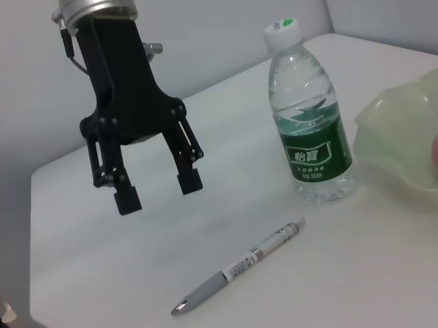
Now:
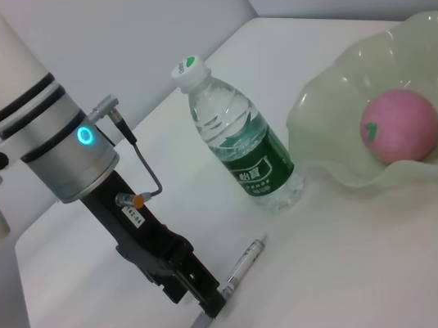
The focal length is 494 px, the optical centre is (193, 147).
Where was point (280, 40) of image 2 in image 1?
[353, 57]
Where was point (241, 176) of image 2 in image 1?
[297, 155]
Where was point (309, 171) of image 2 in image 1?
[360, 176]
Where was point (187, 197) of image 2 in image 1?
[223, 171]
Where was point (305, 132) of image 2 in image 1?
[372, 135]
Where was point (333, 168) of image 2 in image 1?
[399, 170]
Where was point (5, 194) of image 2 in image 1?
[39, 121]
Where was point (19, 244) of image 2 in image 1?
[36, 174]
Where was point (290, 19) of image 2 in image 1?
[368, 41]
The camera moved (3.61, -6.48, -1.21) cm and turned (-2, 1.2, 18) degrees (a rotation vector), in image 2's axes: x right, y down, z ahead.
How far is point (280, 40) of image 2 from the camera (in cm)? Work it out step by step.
In image 1: (353, 57)
Lens distortion: small
Corrected for the turn = (353, 57) rotated by (2, -1.2, -18) degrees = (305, -4)
Disparity in y = -4 - 40 = -44 px
Pixels from centre = -4 - 147 = -151 px
Depth = (focal length · move down - pixels from centre · move ahead) / disparity = (494 · (-6.48) - (-151) · (-1.21)) / (-44) = (-3201.12 - 182.71) / (-44) = -3383.83 / (-44) = 76.9 cm
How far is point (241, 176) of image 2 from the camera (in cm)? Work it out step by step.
In image 1: (297, 155)
Lens distortion: small
Corrected for the turn = (297, 155) rotated by (2, -1.2, -18) degrees = (281, 107)
Disparity in y = 107 - 176 = -69 px
Pixels from centre = 107 - 147 = -40 px
Depth = (focal length · move down - pixels from centre · move ahead) / disparity = (494 · (-6.48) - (-40) · (-1.21)) / (-69) = (-3201.12 - 48.4) / (-69) = -3249.52 / (-69) = 47.1 cm
